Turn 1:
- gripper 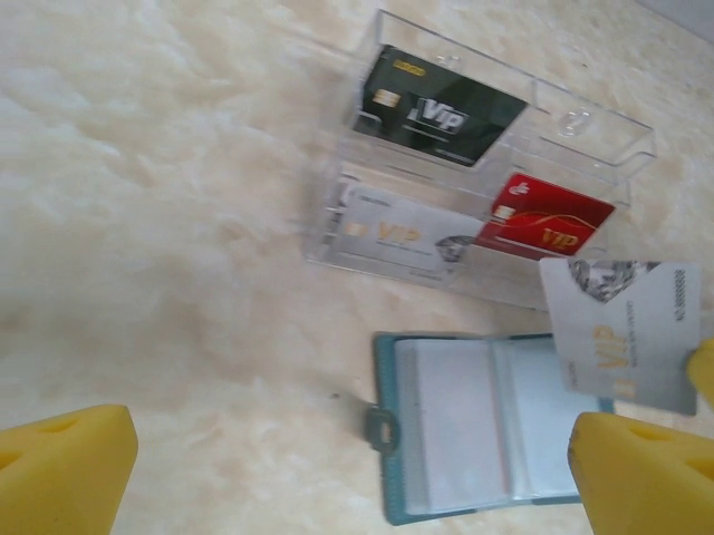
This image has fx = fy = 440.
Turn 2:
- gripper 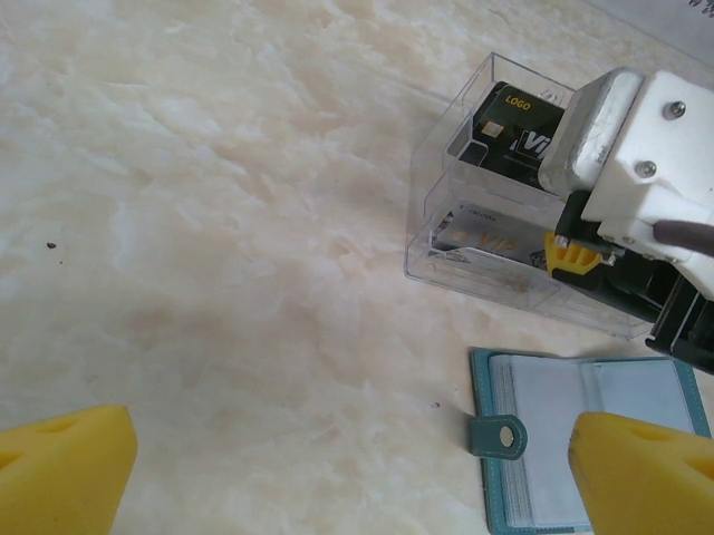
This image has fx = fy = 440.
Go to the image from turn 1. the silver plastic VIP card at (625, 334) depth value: 18 cm
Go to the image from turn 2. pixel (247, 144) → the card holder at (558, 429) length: 26 cm
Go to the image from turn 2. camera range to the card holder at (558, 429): 27 cm
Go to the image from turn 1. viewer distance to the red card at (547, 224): 29 cm
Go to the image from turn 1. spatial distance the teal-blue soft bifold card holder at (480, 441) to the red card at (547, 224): 14 cm
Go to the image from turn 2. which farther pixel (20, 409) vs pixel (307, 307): pixel (307, 307)
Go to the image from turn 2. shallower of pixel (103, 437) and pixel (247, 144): pixel (103, 437)
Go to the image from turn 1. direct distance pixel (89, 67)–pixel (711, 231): 58 cm
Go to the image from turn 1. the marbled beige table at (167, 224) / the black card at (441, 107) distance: 16 cm
